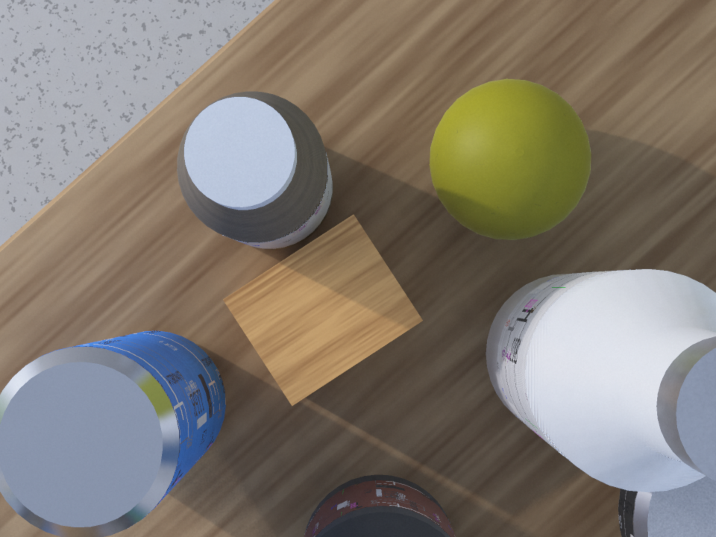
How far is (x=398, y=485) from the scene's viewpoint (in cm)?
46.6

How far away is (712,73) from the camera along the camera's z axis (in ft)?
1.611

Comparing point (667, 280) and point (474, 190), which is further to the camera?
point (474, 190)

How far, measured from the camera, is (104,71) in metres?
1.290

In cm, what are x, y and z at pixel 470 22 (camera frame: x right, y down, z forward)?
(4.2, -9.3, 49.1)

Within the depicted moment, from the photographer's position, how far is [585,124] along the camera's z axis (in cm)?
49.1

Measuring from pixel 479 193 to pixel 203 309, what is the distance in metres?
0.118

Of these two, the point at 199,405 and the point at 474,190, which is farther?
the point at 474,190

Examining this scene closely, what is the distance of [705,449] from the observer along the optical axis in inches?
10.17

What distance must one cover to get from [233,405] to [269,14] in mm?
147

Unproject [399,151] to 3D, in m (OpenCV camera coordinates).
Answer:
(0.016, -0.044, 0.491)

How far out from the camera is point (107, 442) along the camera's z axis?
1.165 ft

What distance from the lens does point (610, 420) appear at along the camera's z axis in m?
0.318

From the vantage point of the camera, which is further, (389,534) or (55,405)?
(389,534)

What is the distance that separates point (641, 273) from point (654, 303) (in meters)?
0.023

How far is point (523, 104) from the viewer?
43.9 centimetres

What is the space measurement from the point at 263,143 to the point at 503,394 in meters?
0.151

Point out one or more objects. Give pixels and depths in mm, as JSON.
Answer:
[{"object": "bottle", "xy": [256, 171], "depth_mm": 354}, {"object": "block", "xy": [322, 309], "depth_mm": 441}]
